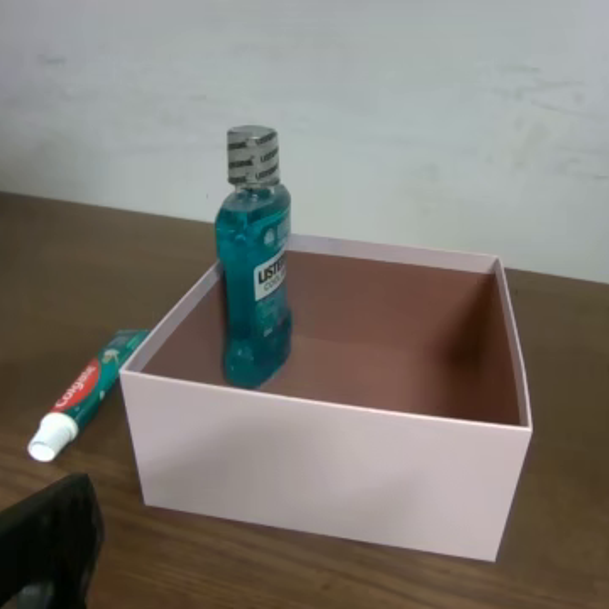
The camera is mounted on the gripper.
Question: If the teal mouthwash bottle located at (254, 213) slid into the toothpaste tube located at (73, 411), which way would the toothpaste tube get knocked from the camera's view, left or right?
Answer: Left.

Question: If a detector's box slid from the toothpaste tube onto the teal mouthwash bottle located at (254, 213) by mistake, did it slide left or right?
Answer: Right.

